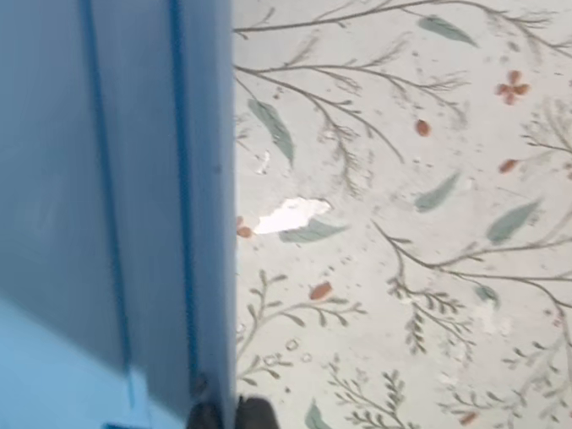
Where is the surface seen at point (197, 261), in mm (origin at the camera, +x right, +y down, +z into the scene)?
(-15, 6, 93)

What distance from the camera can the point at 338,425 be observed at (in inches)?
12.90

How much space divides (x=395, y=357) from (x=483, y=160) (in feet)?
0.353

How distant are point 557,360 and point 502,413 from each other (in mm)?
42

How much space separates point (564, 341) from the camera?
13.43 inches

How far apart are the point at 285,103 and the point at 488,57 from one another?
3.50 inches

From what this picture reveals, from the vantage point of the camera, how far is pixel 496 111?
254mm

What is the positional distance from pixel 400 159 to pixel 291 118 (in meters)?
0.055

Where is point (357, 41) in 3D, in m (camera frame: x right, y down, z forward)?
(0.027, -0.065, 0.220)

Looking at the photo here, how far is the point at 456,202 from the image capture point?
27.3 cm

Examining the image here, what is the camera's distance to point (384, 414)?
332 mm

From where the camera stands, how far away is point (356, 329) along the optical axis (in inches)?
11.68

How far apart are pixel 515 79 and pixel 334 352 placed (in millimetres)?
149

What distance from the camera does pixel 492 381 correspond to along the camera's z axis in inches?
13.48

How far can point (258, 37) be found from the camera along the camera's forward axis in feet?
0.682

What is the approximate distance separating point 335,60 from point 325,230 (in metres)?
0.075

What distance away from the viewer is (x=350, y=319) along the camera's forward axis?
292 mm

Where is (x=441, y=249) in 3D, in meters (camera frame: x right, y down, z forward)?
(0.072, 0.013, 0.285)
